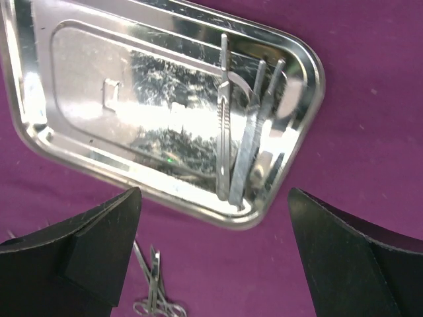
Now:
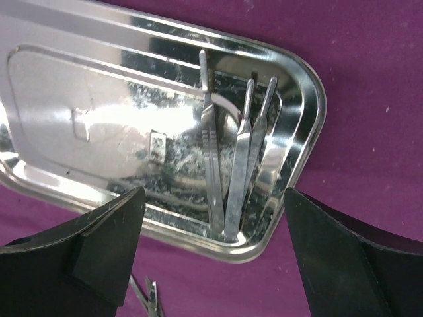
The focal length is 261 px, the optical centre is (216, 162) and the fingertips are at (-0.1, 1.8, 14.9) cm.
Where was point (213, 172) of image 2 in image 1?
[224, 144]
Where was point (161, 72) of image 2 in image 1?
[187, 51]
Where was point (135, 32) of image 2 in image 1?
[168, 15]
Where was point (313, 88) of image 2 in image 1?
[314, 71]
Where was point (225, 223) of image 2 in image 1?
[230, 192]
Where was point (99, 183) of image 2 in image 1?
[119, 151]
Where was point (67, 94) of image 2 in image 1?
[101, 67]
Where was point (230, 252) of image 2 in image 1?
[233, 220]
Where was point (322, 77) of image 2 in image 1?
[322, 62]
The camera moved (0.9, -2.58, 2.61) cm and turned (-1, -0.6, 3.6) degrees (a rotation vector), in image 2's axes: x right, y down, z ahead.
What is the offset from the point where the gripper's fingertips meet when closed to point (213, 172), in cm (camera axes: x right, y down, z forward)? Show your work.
Match in image 1: (224, 144)
Lens distortion: small
With the camera's turn undone = (224, 144) rotated by (1, 0.6, -3.6) degrees = (225, 139)
Disparity in y = 139 - 172 = -33 px
Pixels from centre = 139 - 162 = -23 px
Depth = (focal length * move down - pixels from centre * move ahead) / disparity = (261 * (-2.58) - (-23) * 2.61) / (-33) = (-673.38 - (-60.03)) / (-33) = -613.35 / (-33) = 18.6 cm
Right of the camera = (x - centre x) * depth / focal length = (213 - 216) * 18.6 / 261 = -0.2 cm
Down from the camera = (y - centre y) * depth / focal length = (172 - 162) * 18.6 / 261 = 0.7 cm
Offset = (right, down, depth) - fingertips = (-0.2, 0.7, 18.6) - (-0.1, 1.8, 14.9) = (-0.1, -1.1, 3.7) cm
Is that point where the fingertips would close? no
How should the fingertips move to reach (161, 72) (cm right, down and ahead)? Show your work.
Match in image 1: (187, 51)
Lens distortion: small
With the camera's turn undone = (187, 51) rotated by (1, 0.6, -3.6) degrees = (182, 48)
Disparity in y = 48 - 72 = -24 px
Pixels from centre = 48 - 162 = -114 px
Depth = (focal length * move down - pixels from centre * move ahead) / disparity = (261 * (-2.58) - (-114) * 2.61) / (-24) = (-673.38 - (-297.54)) / (-24) = -375.84 / (-24) = 15.7 cm
Right of the camera = (x - centre x) * depth / focal length = (161 - 216) * 15.7 / 261 = -3.3 cm
Down from the camera = (y - centre y) * depth / focal length = (72 - 162) * 15.7 / 261 = -5.4 cm
Offset = (right, down, depth) - fingertips = (-3.3, -5.4, 15.7) - (-0.1, 1.8, 14.9) = (-3.2, -7.2, 0.8) cm
Is that point where the fingertips would close? no
